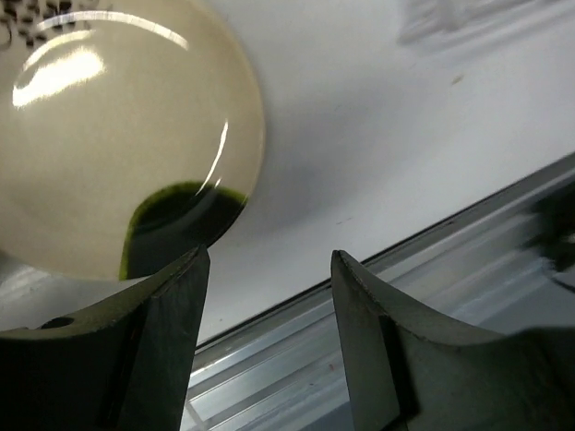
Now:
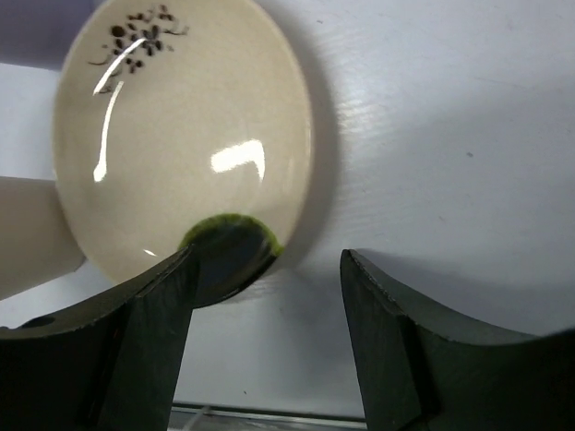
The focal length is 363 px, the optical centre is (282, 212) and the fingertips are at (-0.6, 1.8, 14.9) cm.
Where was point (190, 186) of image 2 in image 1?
[134, 165]
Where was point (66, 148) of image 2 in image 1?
out of view
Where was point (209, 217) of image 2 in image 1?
[159, 189]
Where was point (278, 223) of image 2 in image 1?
[242, 181]
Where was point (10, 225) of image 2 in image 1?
out of view
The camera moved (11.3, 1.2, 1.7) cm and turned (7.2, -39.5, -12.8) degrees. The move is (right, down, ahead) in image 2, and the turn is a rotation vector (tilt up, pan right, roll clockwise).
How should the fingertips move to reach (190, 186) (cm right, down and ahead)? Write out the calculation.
Match in image 1: (134, 165)
Lens distortion: small
Without the rotation = (134, 165) rotated by (-7.2, 39.5, 12.8) degrees = (402, 211)
Disparity in x = 402 − 190 = 212 px
Pixels from centre = 402 − 282 = 120 px
Depth = (focal length × move right − pixels from centre × move ahead) ÷ disparity = (363 × 11.3 − 120 × 1.7) ÷ 212 = (4101.9 − 204) ÷ 212 = 3897.9 ÷ 212 = 18.4 cm
Right of the camera = (x − centre x) × depth ÷ focal length = (190 − 282) × 18.4 ÷ 363 = -4.7 cm
Down from the camera = (y − centre y) × depth ÷ focal length = (186 − 212) × 18.4 ÷ 363 = -1.3 cm
Offset = (right, down, depth) − fingertips = (-4.7, -1.3, 18.4) − (-0.6, 1.8, 14.9) = (-4.1, -3.1, 3.5) cm
Between the fingers? no
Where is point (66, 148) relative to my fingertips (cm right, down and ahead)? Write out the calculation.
Match in image 1: out of view, so can't triangulate
Depth by eye ≈ 20.1 cm
Right of the camera ≈ -12.1 cm
Down from the camera ≈ -3.6 cm
Offset = (right, down, depth) − fingertips = (-12.1, -3.6, 20.1) − (-0.6, 1.8, 14.9) = (-11.5, -5.4, 5.2) cm
Between the fingers? no
